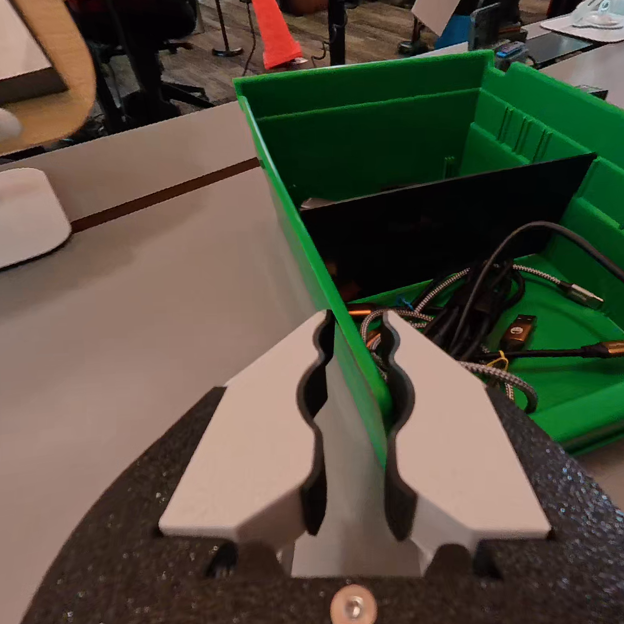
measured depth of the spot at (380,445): 14.7cm
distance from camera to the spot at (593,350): 19.4cm
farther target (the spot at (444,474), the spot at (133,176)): the spot at (133,176)
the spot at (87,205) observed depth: 39.0cm
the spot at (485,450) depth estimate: 7.2cm
